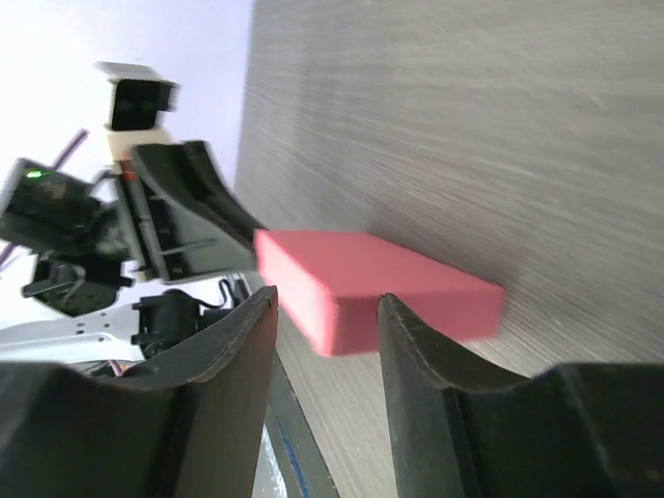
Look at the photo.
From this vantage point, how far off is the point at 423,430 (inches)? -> 2.6 inches
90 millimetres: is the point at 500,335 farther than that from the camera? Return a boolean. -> True
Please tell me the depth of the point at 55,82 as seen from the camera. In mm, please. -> 625 millimetres
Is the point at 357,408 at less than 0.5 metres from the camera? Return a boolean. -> True
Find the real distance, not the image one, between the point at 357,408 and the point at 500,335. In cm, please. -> 15.6 centimetres
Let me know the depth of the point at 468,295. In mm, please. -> 173 millimetres
